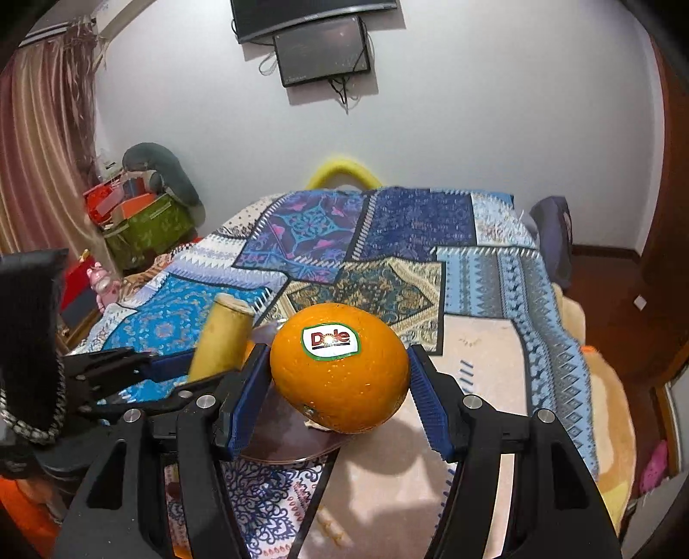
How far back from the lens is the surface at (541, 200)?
Roughly 976 millimetres from the viewpoint.
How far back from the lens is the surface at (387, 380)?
Roughly 87 millimetres from the viewpoint.
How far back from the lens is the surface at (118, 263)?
Roughly 1247 millimetres from the viewpoint.
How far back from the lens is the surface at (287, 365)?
Roughly 90 millimetres from the viewpoint.
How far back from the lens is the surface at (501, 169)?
Roughly 1007 millimetres from the viewpoint.
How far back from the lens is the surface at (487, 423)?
Roughly 58 millimetres from the viewpoint.
